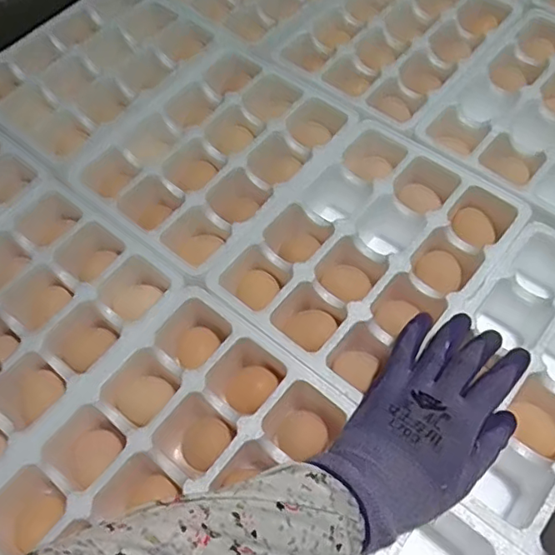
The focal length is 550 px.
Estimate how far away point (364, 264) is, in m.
0.480
